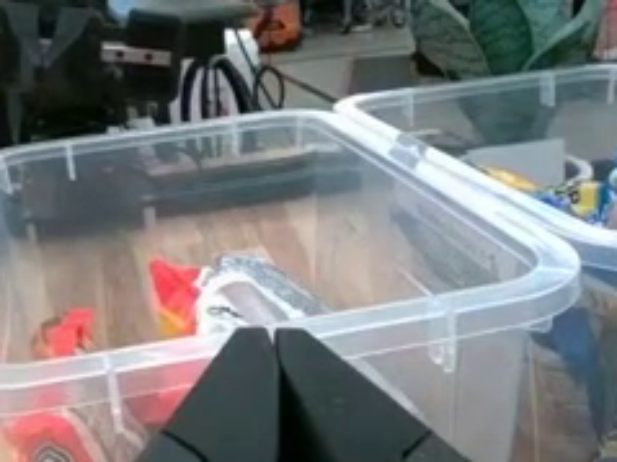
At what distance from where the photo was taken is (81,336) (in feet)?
1.02

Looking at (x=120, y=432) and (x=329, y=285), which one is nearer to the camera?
(x=120, y=432)

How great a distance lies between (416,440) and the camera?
76mm

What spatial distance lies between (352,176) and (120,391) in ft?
0.77

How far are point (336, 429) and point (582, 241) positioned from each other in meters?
0.20

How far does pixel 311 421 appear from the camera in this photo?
79 millimetres

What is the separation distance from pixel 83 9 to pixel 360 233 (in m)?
0.28

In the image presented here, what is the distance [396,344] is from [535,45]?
0.36 metres

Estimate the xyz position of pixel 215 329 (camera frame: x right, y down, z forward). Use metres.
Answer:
(-0.029, 0.030, 0.254)

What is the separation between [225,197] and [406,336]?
0.802 ft

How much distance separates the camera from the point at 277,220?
1.505ft

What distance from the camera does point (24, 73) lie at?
0.51 meters

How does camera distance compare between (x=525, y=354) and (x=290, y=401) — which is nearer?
(x=290, y=401)

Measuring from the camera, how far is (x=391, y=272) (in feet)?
1.30

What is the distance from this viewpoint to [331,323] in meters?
0.21

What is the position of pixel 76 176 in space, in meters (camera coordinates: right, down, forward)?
(-0.119, -0.028, 0.416)

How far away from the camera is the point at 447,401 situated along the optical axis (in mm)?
235

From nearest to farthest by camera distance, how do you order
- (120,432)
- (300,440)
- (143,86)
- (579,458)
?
(300,440)
(120,432)
(579,458)
(143,86)

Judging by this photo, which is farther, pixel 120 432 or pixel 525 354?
pixel 525 354

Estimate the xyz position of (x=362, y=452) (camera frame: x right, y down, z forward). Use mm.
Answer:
(4, 19, 73)

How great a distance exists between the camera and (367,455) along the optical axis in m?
0.07

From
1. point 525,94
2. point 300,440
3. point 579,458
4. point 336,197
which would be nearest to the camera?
point 300,440

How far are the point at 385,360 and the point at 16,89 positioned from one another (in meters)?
0.40
